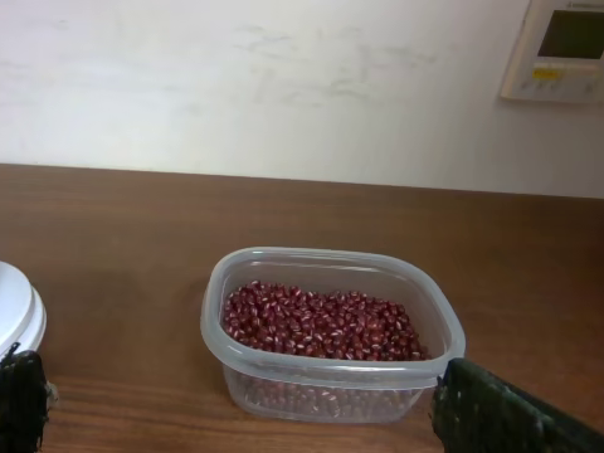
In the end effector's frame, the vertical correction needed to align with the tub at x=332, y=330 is 111 millimetres down.
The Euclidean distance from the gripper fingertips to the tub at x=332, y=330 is 199 millimetres.
